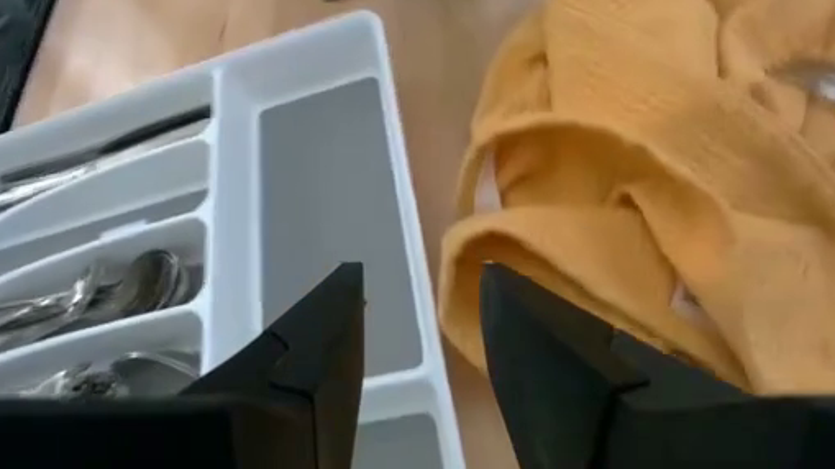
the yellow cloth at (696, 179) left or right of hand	right
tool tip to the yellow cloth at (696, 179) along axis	10.7 cm
